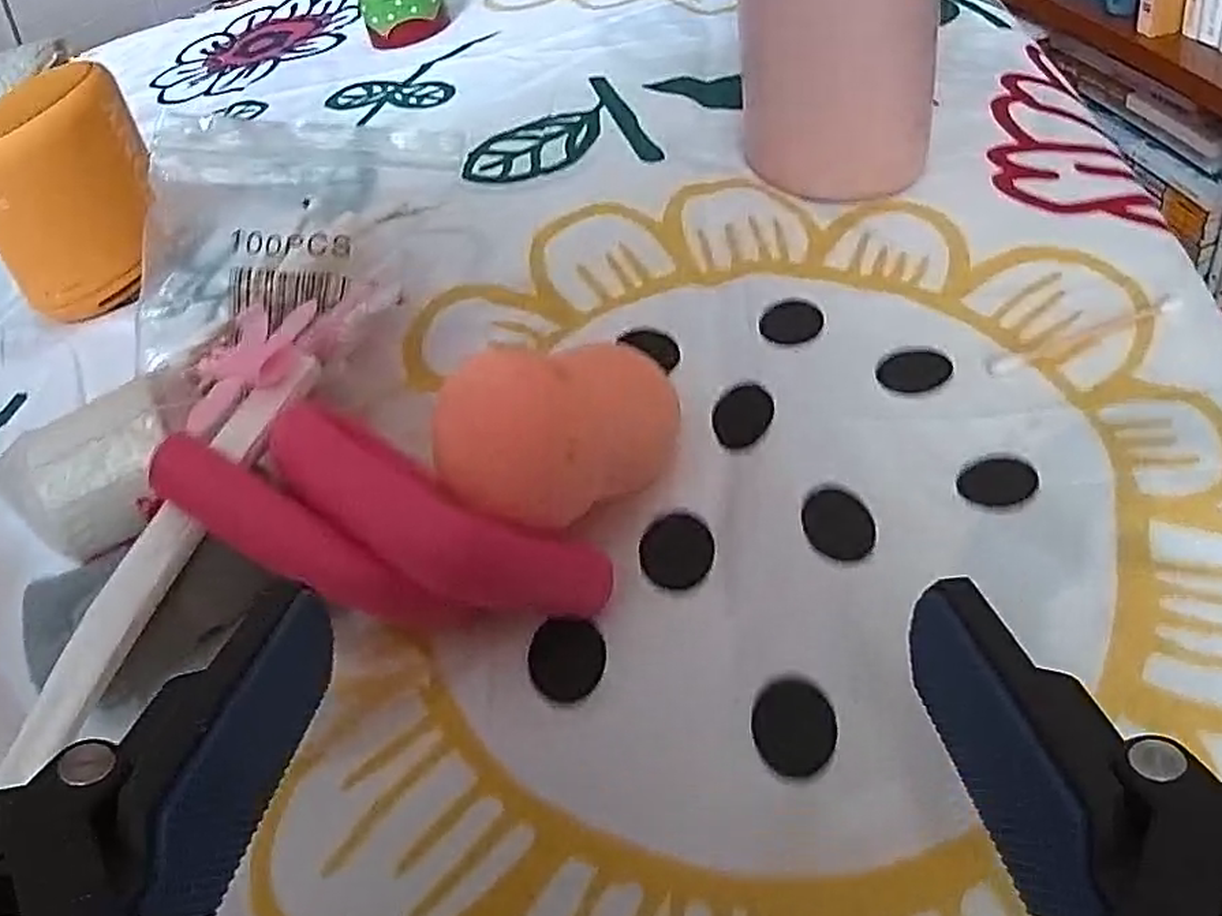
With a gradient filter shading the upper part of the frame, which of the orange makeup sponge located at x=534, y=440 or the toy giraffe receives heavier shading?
the toy giraffe
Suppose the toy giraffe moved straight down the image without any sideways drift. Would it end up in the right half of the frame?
no
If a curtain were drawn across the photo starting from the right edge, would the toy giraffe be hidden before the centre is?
no
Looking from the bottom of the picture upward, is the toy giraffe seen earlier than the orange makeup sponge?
no
